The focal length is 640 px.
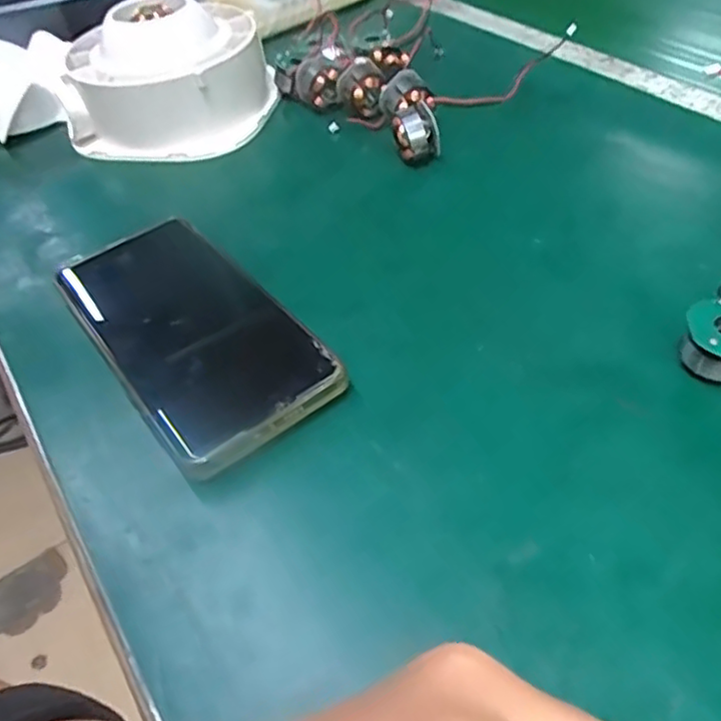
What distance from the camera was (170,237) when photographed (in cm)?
34.7

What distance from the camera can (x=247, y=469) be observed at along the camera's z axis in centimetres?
25.3

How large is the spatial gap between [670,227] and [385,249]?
0.14 m

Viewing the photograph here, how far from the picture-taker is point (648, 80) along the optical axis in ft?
1.39

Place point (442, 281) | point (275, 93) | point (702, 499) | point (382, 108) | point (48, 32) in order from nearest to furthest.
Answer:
point (702, 499), point (442, 281), point (382, 108), point (275, 93), point (48, 32)

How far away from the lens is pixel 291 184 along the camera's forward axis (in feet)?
1.35

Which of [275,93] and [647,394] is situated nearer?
[647,394]

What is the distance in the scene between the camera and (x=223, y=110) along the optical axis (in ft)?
1.44

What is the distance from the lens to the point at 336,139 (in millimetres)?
426

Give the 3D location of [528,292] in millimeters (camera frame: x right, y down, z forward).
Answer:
(80, -32, 303)

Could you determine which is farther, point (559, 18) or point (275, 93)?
point (559, 18)

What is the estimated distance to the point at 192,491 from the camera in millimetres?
245

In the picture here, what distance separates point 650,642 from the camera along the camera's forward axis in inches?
7.48

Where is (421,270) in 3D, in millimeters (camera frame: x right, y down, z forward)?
(31, -45, 323)

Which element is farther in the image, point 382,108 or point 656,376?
point 382,108

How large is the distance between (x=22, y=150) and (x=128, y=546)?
13.89 inches

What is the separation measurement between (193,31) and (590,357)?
0.34 meters

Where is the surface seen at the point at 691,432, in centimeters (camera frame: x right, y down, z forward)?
(12.6, 2.7, 24.0)

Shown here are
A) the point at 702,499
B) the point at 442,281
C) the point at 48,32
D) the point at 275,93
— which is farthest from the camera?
the point at 48,32

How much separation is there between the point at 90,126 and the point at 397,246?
24.0 centimetres

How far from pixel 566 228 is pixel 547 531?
0.18 m

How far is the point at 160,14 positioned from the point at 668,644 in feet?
1.45

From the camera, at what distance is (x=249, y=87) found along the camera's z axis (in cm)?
44.6
